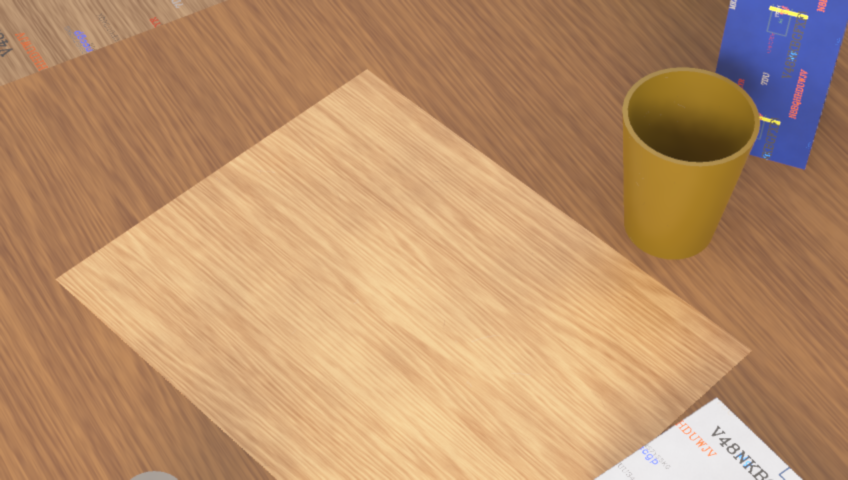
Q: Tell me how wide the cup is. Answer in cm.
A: ~7.1 cm
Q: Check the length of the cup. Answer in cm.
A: ~11.6 cm
